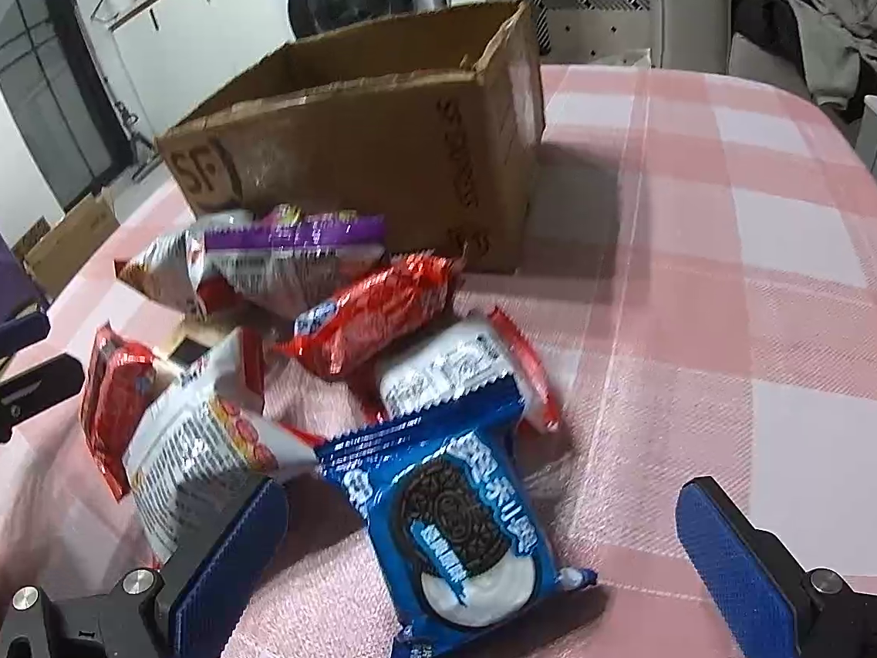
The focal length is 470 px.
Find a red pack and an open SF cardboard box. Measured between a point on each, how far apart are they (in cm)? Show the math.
Red pack: pixel (376, 309), depth ≈ 20.0 cm
Open SF cardboard box: pixel (383, 140), depth ≈ 22.1 cm
Offset across the image ≈ 9.0 cm
Depth offset = 22.1 − 20.0 = 2.1 cm
Total distance = √(offset across the image² + depth offset²) = √(9.0² + 2.1²) = 9.2 cm
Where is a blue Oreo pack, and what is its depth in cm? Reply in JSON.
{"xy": [460, 525], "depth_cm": 14.6}
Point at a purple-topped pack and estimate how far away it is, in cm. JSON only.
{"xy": [290, 248], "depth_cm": 20.5}
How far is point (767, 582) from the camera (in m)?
0.064
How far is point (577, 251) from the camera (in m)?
0.283
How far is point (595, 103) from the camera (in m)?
0.438
